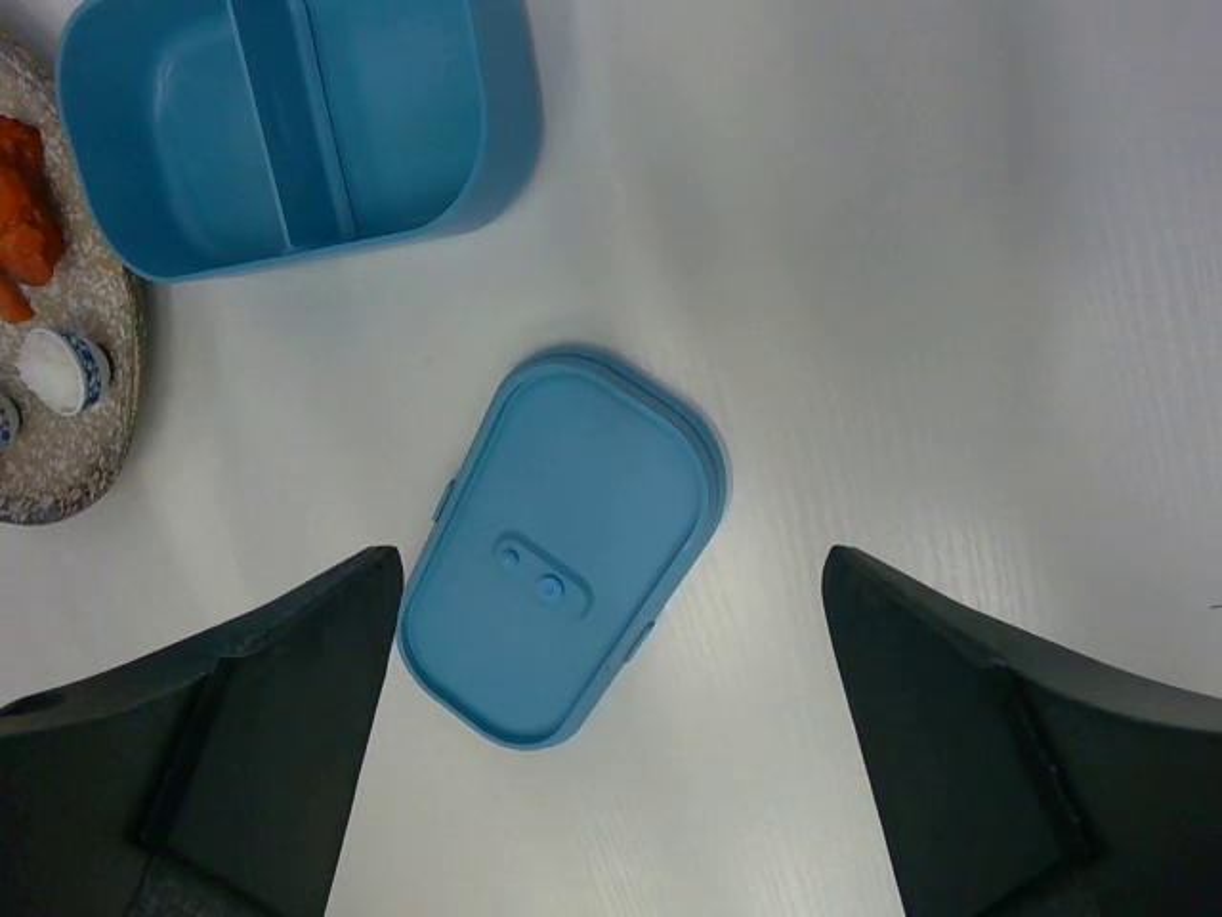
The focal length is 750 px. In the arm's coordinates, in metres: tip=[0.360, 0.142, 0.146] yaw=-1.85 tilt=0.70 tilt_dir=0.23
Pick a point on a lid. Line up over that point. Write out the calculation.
Lid: at (579, 511)
Going straight down, the gripper lands at: (755, 428)
Error right in the picture ~ -0.066 m
Error up in the picture ~ -0.037 m
Picture right, in the arm's axes = (cos(yaw), sin(yaw)) = (cos(-1.85), sin(-1.85)) = (-0.276, -0.961)
Picture up, in the arm's axes = (-sin(yaw), cos(yaw)) = (0.961, -0.276)
Move = error right * picture right + error up * picture up = -0.066 * (-0.276, -0.961) + (-0.037) * (0.961, -0.276) = (-0.017, 0.074) m
Goal = tip + move = (0.360, 0.142) + (-0.017, 0.074) = (0.343, 0.216) m
Length of the move = sqrt((-0.017)**2 + 0.074**2) = 0.076 m
Lined up before the move (within 0.02 m)? 0.076 >= 0.02, so no
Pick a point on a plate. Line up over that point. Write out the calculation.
Plate: at (62, 467)
Going straight down, the gripper lands at: (755, 428)
Error right in the picture ~ -0.376 m
Error up in the picture ~ -0.047 m
Picture right, in the arm's axes = (cos(yaw), sin(yaw)) = (cos(-1.85), sin(-1.85)) = (-0.276, -0.961)
Picture up, in the arm's axes = (-sin(yaw), cos(yaw)) = (0.961, -0.276)
Move = error right * picture right + error up * picture up = -0.376 * (-0.276, -0.961) + (-0.047) * (0.961, -0.276) = (0.059, 0.374) m
Goal = tip + move = (0.360, 0.142) + (0.059, 0.374) = (0.419, 0.516) m
Length of the move = sqrt(0.059**2 + 0.374**2) = 0.379 m
Lined up before the move (within 0.02 m)? 0.379 >= 0.02, so no
